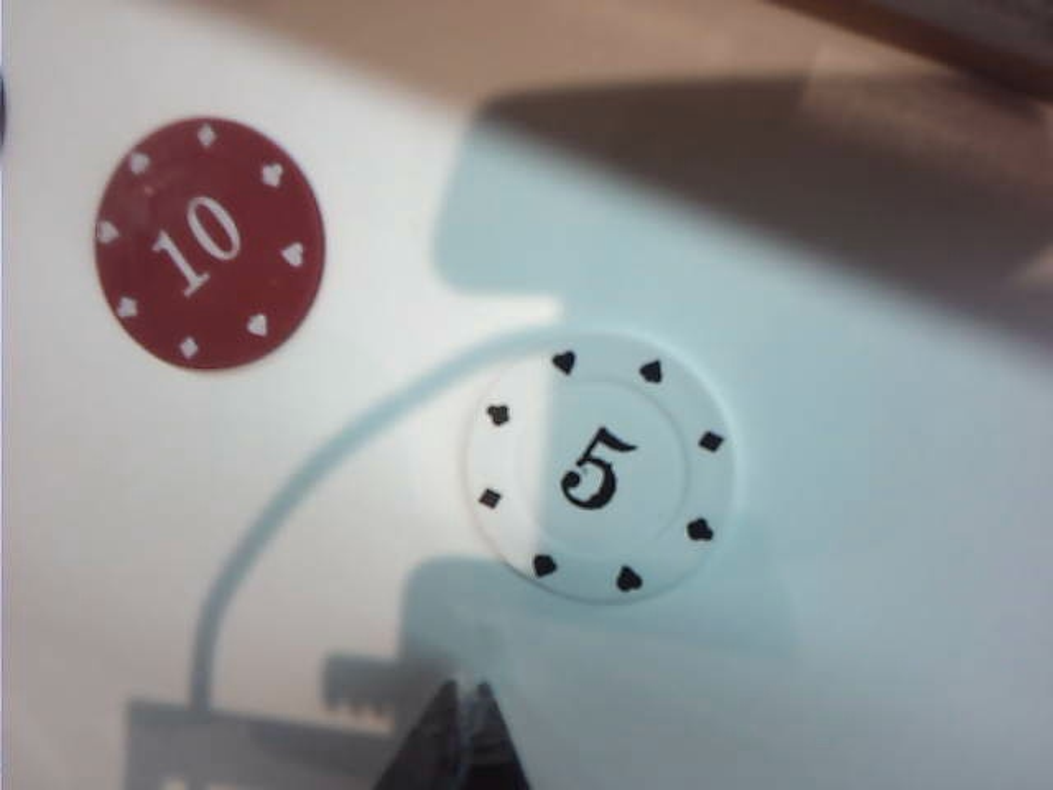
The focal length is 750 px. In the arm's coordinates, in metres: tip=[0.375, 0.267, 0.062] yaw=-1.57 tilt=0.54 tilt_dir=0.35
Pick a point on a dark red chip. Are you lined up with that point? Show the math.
Dark red chip: at (209, 237)
Spot straight below the gripper: (501, 636)
Error right in the image ≈ -0.046 m
Error up in the image ≈ 0.059 m
Image right, in the arm's axes = (cos(yaw), sin(yaw)) = (cos(-1.57), sin(-1.57)) = (0.001, -1.000)
Image up, in the arm's axes = (-sin(yaw), cos(yaw)) = (1.000, 0.001)
Move = error right × image right + error up × image up = -0.046 × (0.001, -1.000) + 0.059 × (1.000, 0.001) = (0.059, 0.046) m
Goal = tip + move = (0.375, 0.267) + (0.059, 0.046) = (0.434, 0.313) m
Distance to move = √(0.059² + 0.046²) = 0.075 m
Lined up (within 0.02 m)? 0.075 ≥ 0.02, so no
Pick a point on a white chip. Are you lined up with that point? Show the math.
White chip: at (601, 476)
Spot straight below the gripper: (501, 636)
Error right in the image ≈ 0.014 m
Error up in the image ≈ 0.025 m
Image right, in the arm's axes = (cos(yaw), sin(yaw)) = (cos(-1.57), sin(-1.57)) = (0.001, -1.000)
Image up, in the arm's axes = (-sin(yaw), cos(yaw)) = (1.000, 0.001)
Move = error right × image right + error up × image up = 0.014 × (0.001, -1.000) + 0.025 × (1.000, 0.001) = (0.025, -0.014) m
Goal = tip + move = (0.375, 0.267) + (0.025, -0.014) = (0.400, 0.253) m
Distance to move = √(0.025² + (-0.014)²) = 0.029 m
Lined up (within 0.02 m)? 0.029 ≥ 0.02, so no
